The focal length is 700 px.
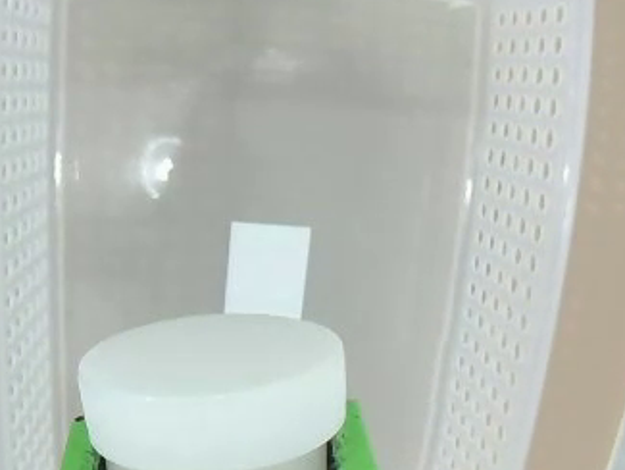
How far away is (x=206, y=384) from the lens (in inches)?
4.73

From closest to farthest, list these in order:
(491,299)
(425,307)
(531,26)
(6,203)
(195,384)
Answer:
(195,384) → (6,203) → (531,26) → (491,299) → (425,307)

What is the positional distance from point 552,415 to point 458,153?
0.155 metres

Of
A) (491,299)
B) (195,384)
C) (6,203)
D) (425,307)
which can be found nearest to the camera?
(195,384)

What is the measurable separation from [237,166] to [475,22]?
12.7 centimetres

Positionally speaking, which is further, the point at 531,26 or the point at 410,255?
the point at 410,255

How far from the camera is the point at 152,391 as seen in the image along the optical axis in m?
0.118

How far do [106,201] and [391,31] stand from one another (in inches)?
5.75

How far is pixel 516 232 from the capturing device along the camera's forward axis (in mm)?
283

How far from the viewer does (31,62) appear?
248mm

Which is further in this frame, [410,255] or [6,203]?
[410,255]

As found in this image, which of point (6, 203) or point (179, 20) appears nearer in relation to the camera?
point (6, 203)

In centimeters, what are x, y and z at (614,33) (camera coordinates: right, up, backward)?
(15.3, 10.2, -32.1)

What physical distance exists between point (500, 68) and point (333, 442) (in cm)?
21.6

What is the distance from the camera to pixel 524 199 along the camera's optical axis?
279mm

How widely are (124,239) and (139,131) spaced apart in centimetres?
4.8

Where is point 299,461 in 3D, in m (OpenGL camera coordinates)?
(-0.002, -0.042, -0.125)

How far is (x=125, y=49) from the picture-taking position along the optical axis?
28.3 centimetres

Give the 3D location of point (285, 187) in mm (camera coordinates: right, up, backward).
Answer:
(-12, 21, -308)

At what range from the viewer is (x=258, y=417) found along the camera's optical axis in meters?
0.118

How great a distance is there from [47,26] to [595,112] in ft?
0.842

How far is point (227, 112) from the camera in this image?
0.297 m

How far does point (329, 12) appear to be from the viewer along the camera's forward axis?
0.295 meters
